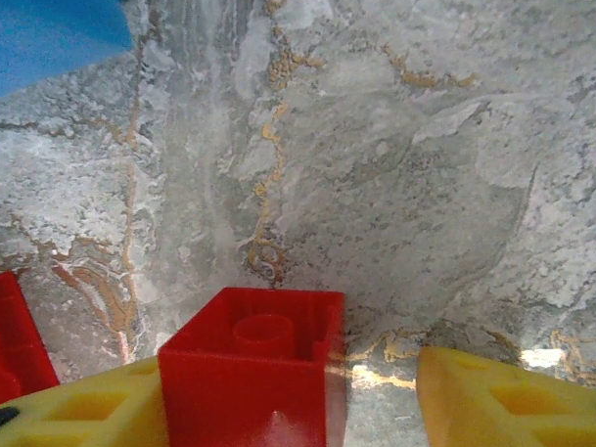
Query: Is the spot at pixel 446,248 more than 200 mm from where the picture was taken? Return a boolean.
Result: false
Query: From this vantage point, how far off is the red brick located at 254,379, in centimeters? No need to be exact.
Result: 7 cm
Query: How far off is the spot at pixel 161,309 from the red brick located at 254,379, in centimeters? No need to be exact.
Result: 5 cm
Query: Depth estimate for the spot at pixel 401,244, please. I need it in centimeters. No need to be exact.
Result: 9 cm
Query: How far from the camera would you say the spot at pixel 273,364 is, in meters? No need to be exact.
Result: 0.07 m
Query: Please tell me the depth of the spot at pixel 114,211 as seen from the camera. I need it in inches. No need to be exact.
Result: 4 in
